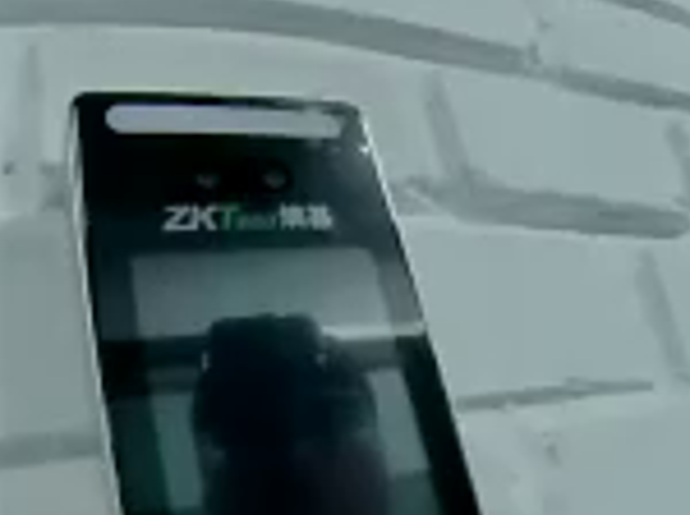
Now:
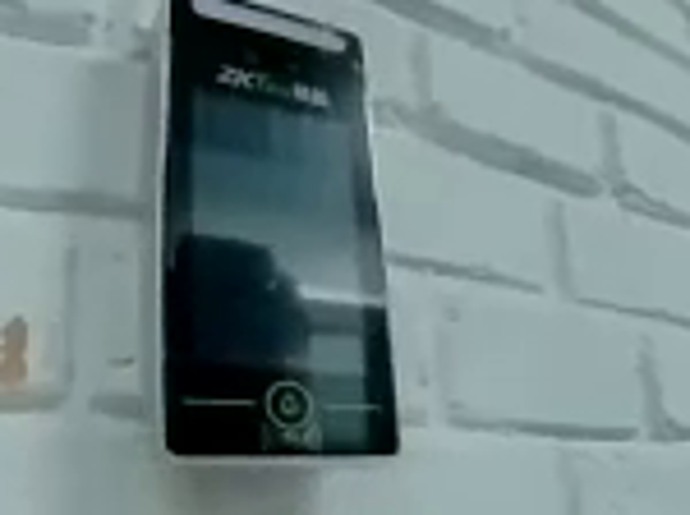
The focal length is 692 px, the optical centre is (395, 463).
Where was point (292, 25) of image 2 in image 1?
[259, 113]
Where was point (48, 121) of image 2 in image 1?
out of view
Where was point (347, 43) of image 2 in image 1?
[341, 120]
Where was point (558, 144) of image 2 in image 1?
[627, 181]
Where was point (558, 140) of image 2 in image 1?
[626, 175]
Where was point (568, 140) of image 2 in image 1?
[637, 171]
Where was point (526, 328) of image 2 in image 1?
[645, 444]
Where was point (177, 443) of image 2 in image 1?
out of view
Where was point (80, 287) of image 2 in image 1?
out of view
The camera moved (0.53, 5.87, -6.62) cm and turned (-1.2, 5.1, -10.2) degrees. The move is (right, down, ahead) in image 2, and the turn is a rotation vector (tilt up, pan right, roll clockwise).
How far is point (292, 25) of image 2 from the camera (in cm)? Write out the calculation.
Same point in image 1: (259, 113)
Lens distortion: too large to triangulate
Depth by eye ≈ 21.2 cm
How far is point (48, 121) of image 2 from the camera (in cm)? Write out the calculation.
Same point in image 1: out of view, so can't triangulate
Depth by eye ≈ 18.9 cm
